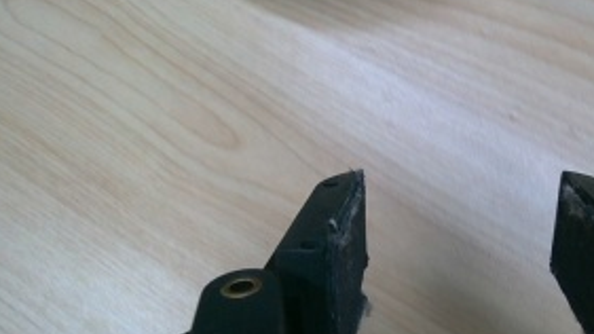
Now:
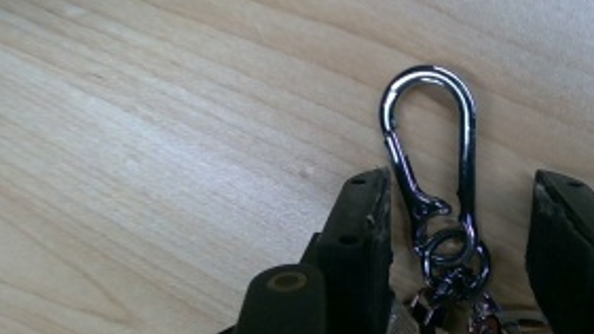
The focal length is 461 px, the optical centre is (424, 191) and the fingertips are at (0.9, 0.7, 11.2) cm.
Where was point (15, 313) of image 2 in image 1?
[259, 211]
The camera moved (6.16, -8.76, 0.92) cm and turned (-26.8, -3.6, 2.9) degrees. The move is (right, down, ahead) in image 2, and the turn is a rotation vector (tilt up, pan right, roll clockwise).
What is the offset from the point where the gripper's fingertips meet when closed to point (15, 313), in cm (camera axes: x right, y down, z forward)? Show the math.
Same point in image 1: (259, 211)
Lens distortion: small
Corrected for the turn = (259, 211) rotated by (26.8, 3.6, -2.9) degrees = (274, -6)
Parallax in y = -6 - 313 = -319 px
Pixels from centre = -6 - 191 = -197 px
Depth = (focal length * move down - pixels from centre * move ahead) / parallax = (461 * (-8.76) - (-197) * 0.92) / (-319) = (-4038.36 - (-181.24)) / (-319) = -3857.12 / (-319) = 12.1 cm
Right of the camera = (x - centre x) * depth / focal length = (15 - 424) * 12.1 / 461 = -10.7 cm
Down from the camera = (y - centre y) * depth / focal length = (313 - 191) * 12.1 / 461 = 3.2 cm
From the fingertips = (right, down, depth) - fingertips = (-10.7, 3.2, 12.1) - (0.9, 0.7, 11.2) = (-11.6, 2.5, 0.9) cm
Between the fingers? no
